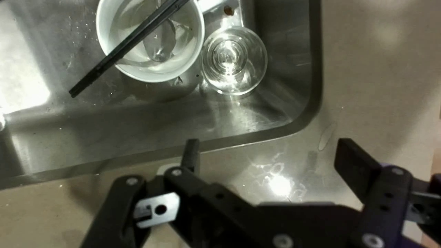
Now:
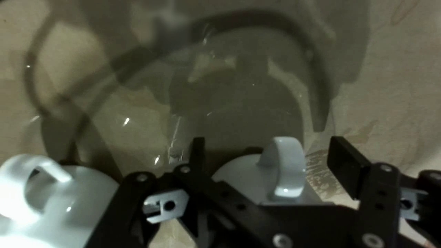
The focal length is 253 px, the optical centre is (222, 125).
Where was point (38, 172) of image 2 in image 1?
out of view
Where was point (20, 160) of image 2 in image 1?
out of view
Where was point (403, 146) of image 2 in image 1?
hidden
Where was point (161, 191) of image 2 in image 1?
on the gripper
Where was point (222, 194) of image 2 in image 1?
on the gripper
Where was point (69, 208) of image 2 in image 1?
out of view
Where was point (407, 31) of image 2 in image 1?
[333, 152]
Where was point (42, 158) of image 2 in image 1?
out of view
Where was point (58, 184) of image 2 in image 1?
out of view
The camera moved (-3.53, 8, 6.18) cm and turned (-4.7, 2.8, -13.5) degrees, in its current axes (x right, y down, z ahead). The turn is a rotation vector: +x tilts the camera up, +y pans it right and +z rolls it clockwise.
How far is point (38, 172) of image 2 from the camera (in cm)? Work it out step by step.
In image 1: out of view, so can't triangulate
Depth by eye ≈ 14.9 cm
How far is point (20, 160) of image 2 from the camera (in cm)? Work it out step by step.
In image 1: out of view, so can't triangulate
Depth by eye ≈ 11.8 cm
